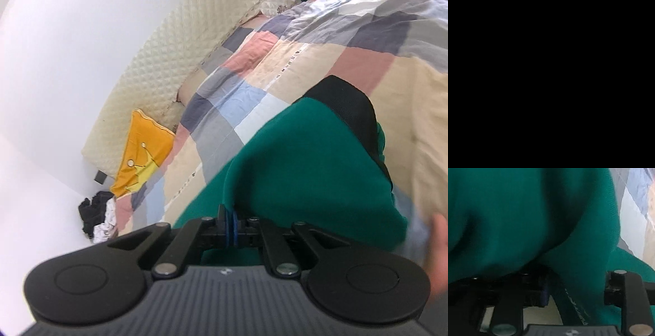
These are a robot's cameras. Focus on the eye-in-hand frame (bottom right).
- Need depth of the surface at (650, 208) from the camera. [mm] No need to be exact. Digits only.
= 797
- Need depth of the surface at (642, 325) from the camera. [mm] No need to be exact. Digits only.
= 66
- Need depth of the surface at (634, 237) from the camera. [mm] No need to be exact. Digits only.
= 642
